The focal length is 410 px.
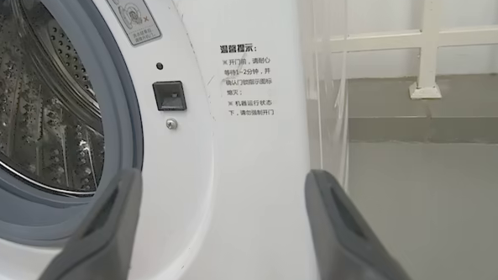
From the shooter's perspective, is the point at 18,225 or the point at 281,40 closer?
the point at 281,40

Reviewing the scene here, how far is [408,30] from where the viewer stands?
36.84 inches

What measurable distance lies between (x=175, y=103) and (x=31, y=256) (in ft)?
0.873

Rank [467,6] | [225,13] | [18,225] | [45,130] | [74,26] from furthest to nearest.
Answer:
[467,6], [45,130], [18,225], [74,26], [225,13]

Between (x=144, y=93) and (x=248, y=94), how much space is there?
81 millimetres

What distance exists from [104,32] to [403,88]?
3.022 feet

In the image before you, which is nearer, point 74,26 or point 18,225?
point 74,26

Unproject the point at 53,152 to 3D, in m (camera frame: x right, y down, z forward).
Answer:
(-0.305, 0.021, 0.618)

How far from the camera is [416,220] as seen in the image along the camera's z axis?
0.773 metres

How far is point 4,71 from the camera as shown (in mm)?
589

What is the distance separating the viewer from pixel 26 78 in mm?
613

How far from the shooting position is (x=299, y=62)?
0.222m

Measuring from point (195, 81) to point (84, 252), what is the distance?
0.639ft

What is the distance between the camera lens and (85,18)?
25.4 cm

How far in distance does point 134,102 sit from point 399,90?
89.1 cm

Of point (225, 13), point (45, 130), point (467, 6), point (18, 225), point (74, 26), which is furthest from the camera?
point (467, 6)

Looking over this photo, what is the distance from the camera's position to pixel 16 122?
0.590m

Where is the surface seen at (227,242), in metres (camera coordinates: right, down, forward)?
(-0.015, 0.072, 0.298)

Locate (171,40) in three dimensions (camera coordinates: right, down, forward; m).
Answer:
(-0.048, -0.062, 0.249)

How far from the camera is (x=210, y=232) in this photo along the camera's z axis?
0.978ft

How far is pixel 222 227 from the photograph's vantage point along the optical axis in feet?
0.961

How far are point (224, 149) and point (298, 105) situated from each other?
56 mm
